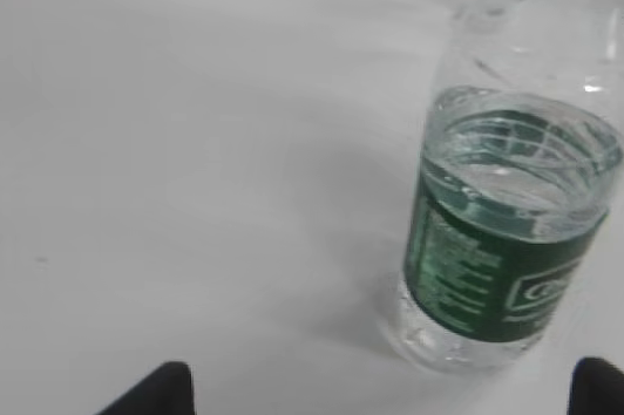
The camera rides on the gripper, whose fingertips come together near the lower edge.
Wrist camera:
Depth-wise, along the approach, the bottle lies in front of the fingers by 29.0 cm.
The lateral shift required before the jaws line up with the bottle is 11.0 cm to the right.
From the wrist cam's viewpoint, getting the tool on the bottle means going up.
